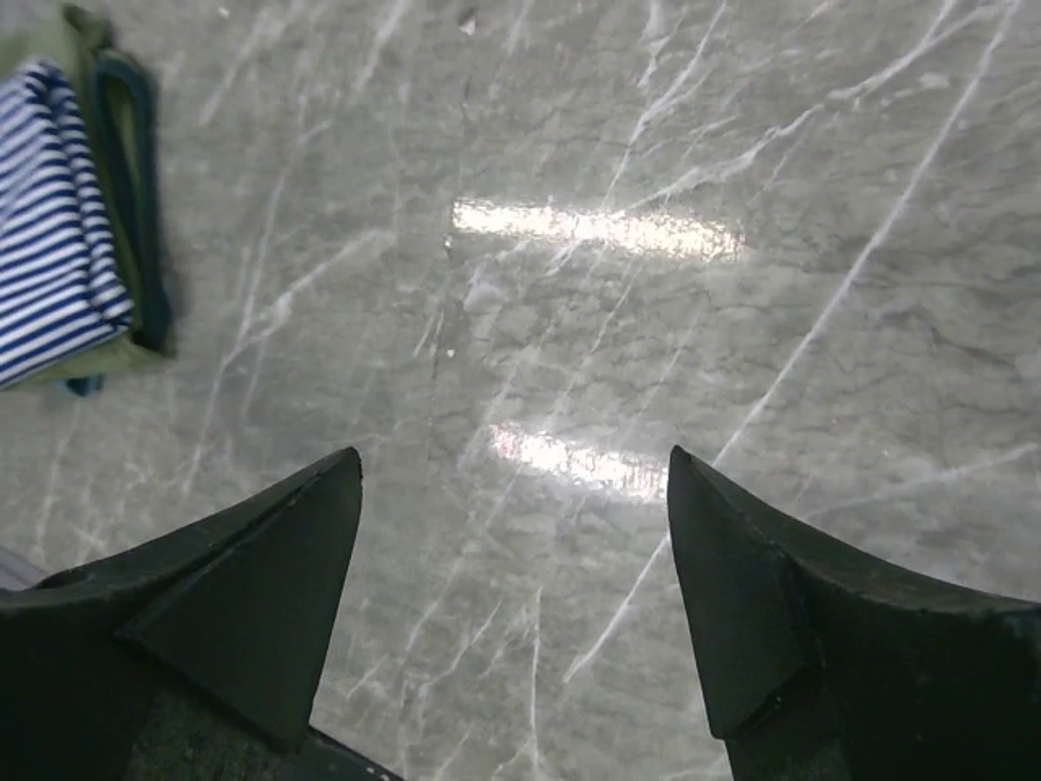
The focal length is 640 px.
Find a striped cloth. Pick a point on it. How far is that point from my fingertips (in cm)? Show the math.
Where the fingertips would meet: at (510, 466), depth: about 14.9 cm
Striped cloth: at (67, 301), depth: about 38.1 cm
Ahead = object depth - fingertip depth = 38.1 - 14.9 = 23.2 cm
Right of the fingertips: about -27.6 cm
Down from the fingertips: about -7.0 cm
Distance = sqrt(ahead^2 + right^2 + down^2) = sqrt(23.2^2 + (-27.6)^2 + (-7.0)^2) = 36.7 cm
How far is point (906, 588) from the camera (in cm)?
7.1
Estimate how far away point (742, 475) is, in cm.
26.9
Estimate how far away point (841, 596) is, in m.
0.067
